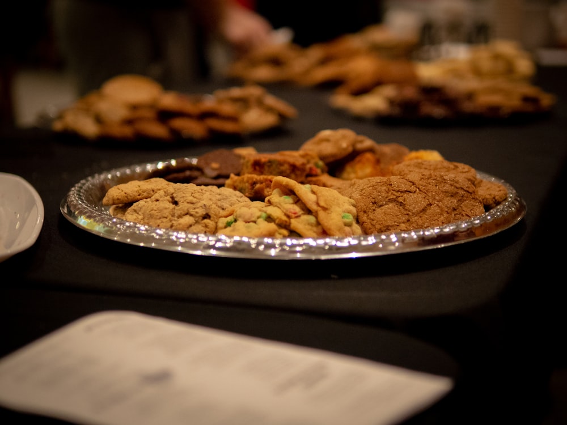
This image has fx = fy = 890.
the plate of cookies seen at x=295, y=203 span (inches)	13.3
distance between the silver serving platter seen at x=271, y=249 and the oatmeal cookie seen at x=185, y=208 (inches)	3.5
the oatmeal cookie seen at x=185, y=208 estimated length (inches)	3.6
